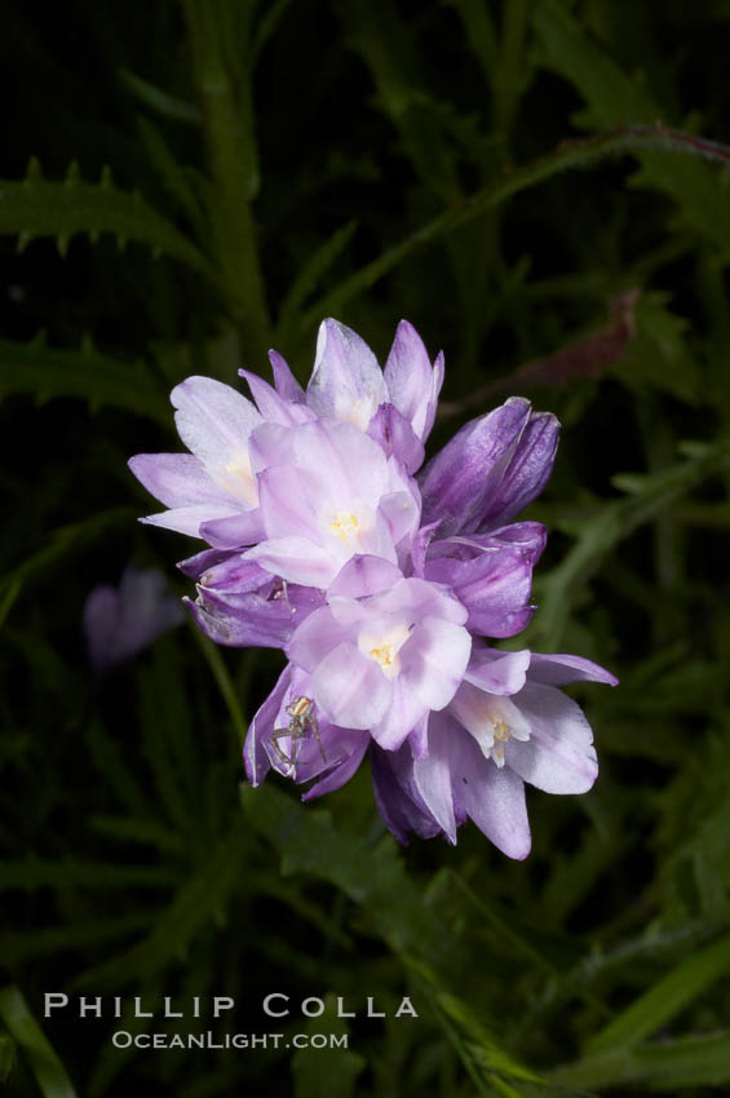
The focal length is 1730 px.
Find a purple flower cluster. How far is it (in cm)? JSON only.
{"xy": [381, 584], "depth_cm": 12.7}
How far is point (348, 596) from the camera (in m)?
0.128
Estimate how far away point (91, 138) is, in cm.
21.1
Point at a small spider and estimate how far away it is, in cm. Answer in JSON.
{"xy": [297, 729], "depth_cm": 12.9}
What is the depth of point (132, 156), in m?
0.211
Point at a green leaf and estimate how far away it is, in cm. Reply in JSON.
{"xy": [346, 868], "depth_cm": 16.9}
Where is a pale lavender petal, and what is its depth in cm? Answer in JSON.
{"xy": [485, 789], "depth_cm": 13.6}
